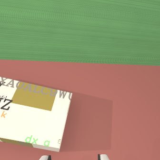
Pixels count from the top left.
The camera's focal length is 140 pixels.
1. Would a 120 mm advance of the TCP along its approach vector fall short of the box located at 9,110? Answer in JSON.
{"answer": false}
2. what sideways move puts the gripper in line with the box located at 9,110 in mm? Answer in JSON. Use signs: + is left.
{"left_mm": 71}
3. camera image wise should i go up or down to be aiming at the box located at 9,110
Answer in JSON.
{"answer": "up"}
